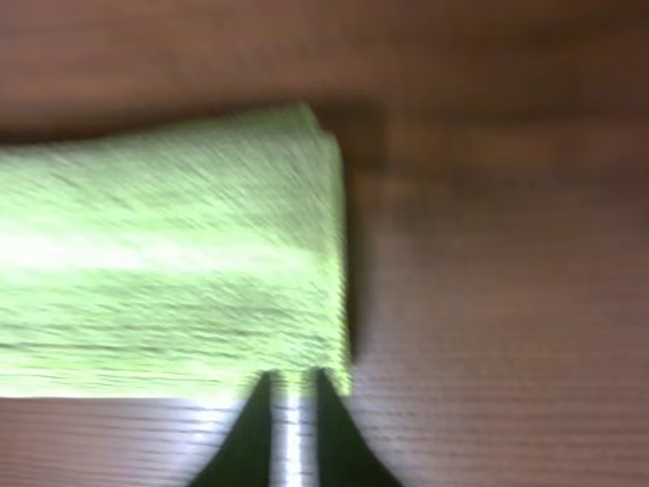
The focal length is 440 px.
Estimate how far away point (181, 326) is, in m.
0.183
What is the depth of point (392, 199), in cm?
16.3
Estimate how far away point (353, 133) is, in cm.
16.3
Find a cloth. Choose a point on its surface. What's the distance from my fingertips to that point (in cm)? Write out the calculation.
Where the fingertips would meet: pixel (287, 402), depth ≈ 9.5 cm
Cloth: pixel (116, 265), depth ≈ 18.7 cm
Forward = object depth - fingertip depth = 18.7 - 9.5 = 9.2 cm
Right of the fingertips ≈ -7.3 cm
Down from the fingertips ≈ -2.4 cm
Distance = √(forward² + right² + down²) = √(9.2² + (-7.3)² + (-2.4)²) = 12.0 cm
